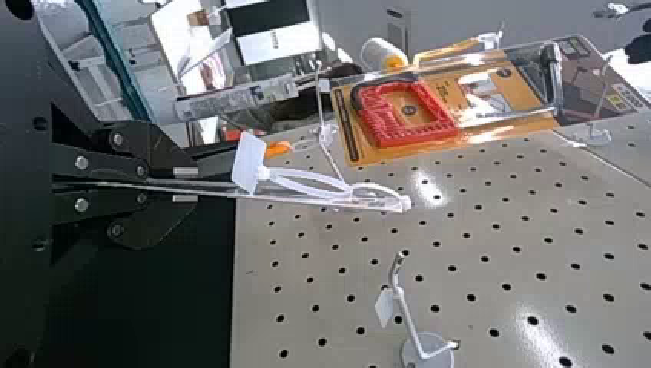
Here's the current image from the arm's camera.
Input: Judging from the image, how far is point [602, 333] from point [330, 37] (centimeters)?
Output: I'd say 461.9 cm.
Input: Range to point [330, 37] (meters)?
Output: Point [330, 37] sits about 4.372 m away.
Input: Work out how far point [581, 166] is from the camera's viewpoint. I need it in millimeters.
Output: Looks like 347 mm.
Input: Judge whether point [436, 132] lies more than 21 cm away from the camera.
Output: yes
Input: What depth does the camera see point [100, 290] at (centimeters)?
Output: The camera is 32.9 cm from point [100, 290].
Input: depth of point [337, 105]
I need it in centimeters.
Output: 34.6 cm.
